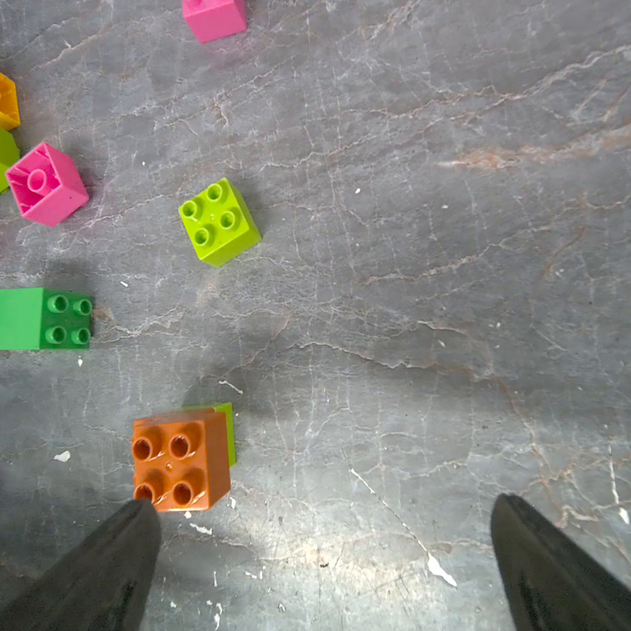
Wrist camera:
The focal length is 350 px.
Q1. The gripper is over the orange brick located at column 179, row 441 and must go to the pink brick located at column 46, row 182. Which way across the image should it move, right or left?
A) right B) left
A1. B

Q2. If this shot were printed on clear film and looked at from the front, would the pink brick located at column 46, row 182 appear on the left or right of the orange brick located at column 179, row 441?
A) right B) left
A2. B

